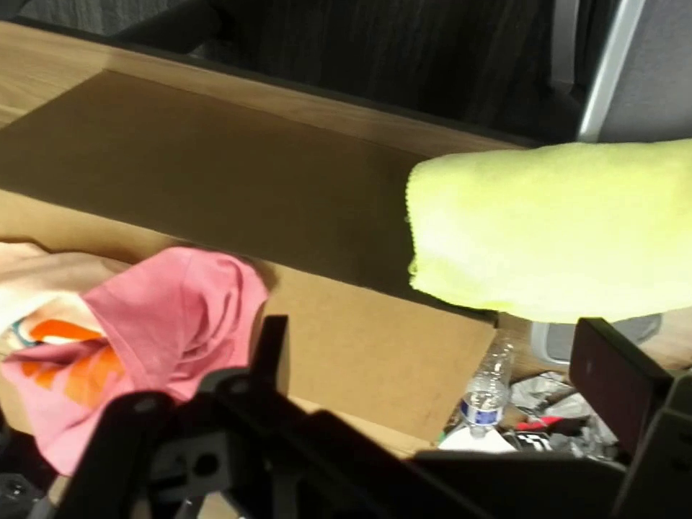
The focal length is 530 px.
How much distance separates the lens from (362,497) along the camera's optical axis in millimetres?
77

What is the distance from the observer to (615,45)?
20.2 cm

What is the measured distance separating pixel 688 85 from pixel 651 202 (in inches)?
1.82

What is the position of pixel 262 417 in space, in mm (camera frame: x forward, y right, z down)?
(104, -17, 31)

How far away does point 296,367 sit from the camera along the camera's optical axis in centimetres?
46.5

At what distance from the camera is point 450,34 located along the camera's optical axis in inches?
48.85

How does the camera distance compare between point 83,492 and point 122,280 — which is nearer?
point 83,492

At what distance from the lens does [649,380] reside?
0.126m

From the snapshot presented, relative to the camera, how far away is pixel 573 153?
22.6 cm

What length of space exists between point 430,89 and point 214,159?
93.9 cm

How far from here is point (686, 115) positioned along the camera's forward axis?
0.710 feet

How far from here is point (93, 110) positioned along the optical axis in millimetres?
538

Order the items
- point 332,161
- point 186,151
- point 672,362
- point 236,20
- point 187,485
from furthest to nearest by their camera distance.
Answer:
point 236,20, point 672,362, point 332,161, point 186,151, point 187,485

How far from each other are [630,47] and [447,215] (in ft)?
0.316

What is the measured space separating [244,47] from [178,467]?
4.524ft

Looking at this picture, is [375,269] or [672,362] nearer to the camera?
[375,269]

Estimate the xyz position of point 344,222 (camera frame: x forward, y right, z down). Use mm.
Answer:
(468, -2, -33)
